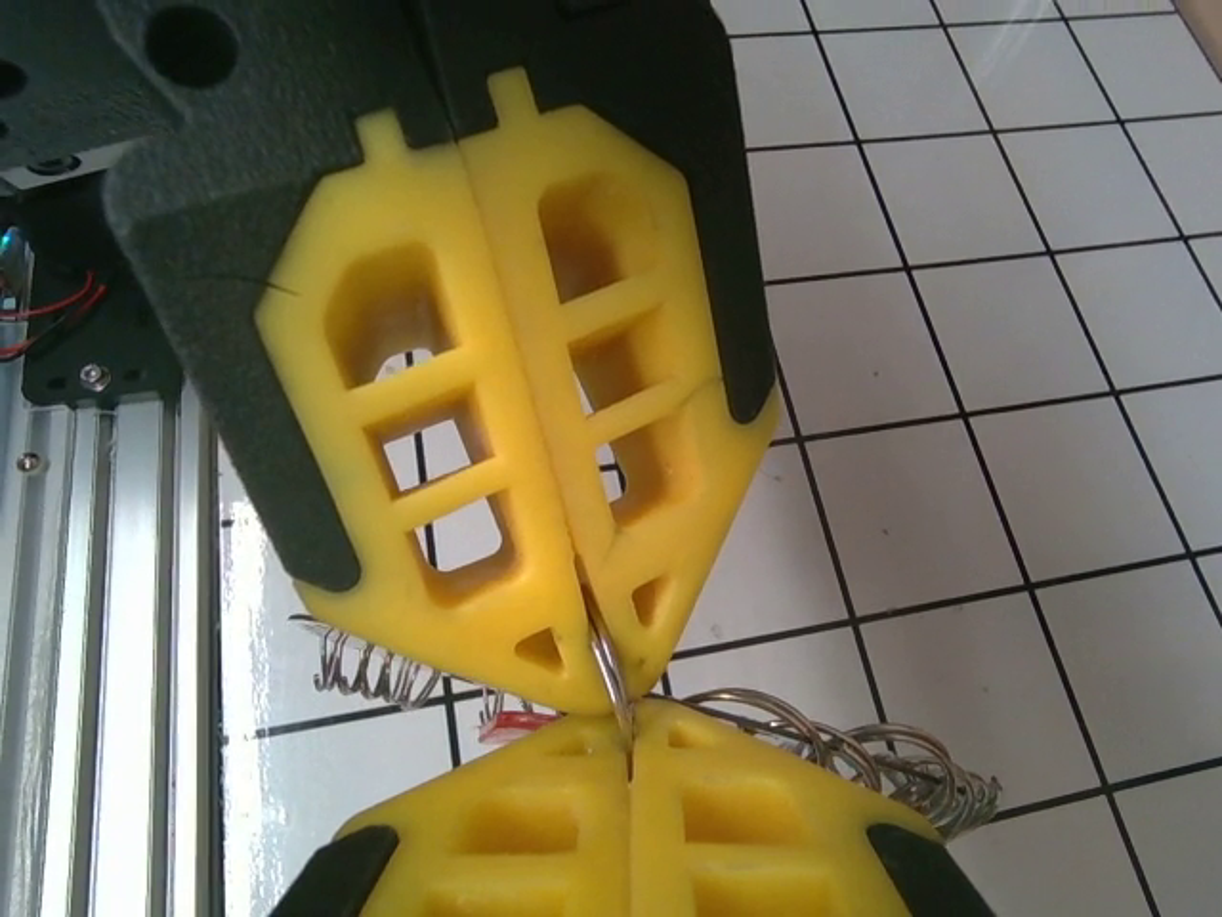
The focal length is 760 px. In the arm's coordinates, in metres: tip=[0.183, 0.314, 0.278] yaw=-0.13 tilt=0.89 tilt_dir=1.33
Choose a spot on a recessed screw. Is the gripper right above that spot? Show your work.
Recessed screw: pixel (96, 377)
Going straight down, the gripper lands at: (541, 785)
Offset right in the picture ≈ -0.224 m
Offset up in the picture ≈ 0.185 m
Picture right, in the arm's axes = (cos(yaw), sin(yaw)) = (cos(-0.13), sin(-0.13)) = (0.992, -0.130)
Picture up, in the arm's axes = (-sin(yaw), cos(yaw)) = (0.130, 0.992)
Move = offset right · picture right + offset up · picture up = -0.224 · (0.992, -0.130) + 0.185 · (0.130, 0.992) = (-0.198, 0.213) m
New position = tip + move = (0.183, 0.314) + (-0.198, 0.213) = (-0.015, 0.527) m
Distance to move = √((-0.198)² + 0.213²) = 0.291 m
Lined up (within 0.02 m)? 0.291 ≥ 0.02, so no
